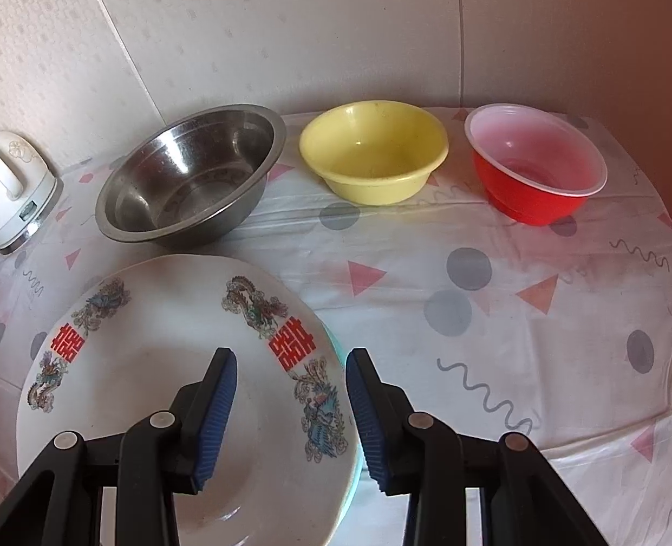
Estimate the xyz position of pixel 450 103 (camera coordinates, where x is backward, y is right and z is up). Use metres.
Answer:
(-0.373, 0.154, 0.214)

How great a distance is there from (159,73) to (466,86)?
38.4 cm

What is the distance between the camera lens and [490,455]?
2.79 inches

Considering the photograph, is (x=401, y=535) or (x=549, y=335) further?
(x=549, y=335)

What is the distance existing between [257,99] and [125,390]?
351 mm

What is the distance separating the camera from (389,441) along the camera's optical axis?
74 mm

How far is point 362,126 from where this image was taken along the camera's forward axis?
0.918 ft

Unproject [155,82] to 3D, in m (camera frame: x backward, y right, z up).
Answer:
(-0.324, -0.220, 0.243)

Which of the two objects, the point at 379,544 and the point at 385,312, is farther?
the point at 385,312

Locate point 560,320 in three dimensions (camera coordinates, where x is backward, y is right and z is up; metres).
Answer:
(-0.178, 0.145, -0.030)

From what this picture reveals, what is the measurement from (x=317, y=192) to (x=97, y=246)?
229 millimetres

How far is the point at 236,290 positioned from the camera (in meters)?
0.172

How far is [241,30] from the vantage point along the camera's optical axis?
286 mm

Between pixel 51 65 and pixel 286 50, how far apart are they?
330 millimetres

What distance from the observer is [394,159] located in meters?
0.280

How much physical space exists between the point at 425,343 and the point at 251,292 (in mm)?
102

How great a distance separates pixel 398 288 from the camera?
207mm

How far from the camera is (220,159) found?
0.308m

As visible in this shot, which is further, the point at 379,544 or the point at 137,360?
the point at 137,360

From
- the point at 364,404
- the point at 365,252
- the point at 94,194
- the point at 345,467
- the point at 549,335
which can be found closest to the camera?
the point at 364,404

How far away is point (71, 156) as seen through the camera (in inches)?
15.37

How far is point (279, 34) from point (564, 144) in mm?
306

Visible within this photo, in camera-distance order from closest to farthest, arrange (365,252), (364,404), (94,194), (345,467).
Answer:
(364,404)
(345,467)
(365,252)
(94,194)
